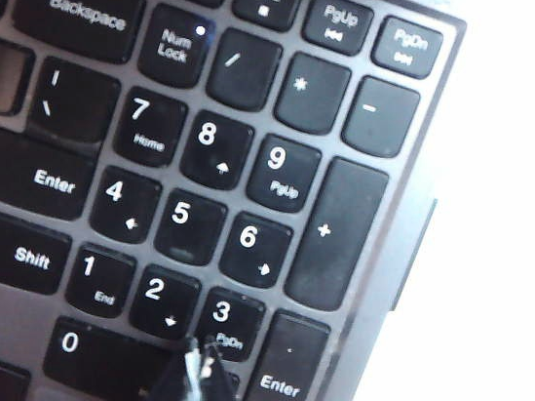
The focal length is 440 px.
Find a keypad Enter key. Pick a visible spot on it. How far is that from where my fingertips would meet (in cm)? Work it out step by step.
Where the fingertips would meet: at (196, 338), depth ≈ 9.6 cm
Keypad Enter key: at (286, 366), depth ≈ 10.4 cm
Ahead = object depth − fingertip depth = 10.4 − 9.6 = 0.8 cm
Right of the fingertips ≈ 2.0 cm
Down from the fingertips ≈ 1.0 cm
Distance = √(ahead² + right² + down²) = √(0.8² + 2.0² + 1.0²) = 2.4 cm
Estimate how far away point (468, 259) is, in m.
0.121
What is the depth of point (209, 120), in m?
0.098
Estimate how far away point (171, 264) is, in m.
0.102
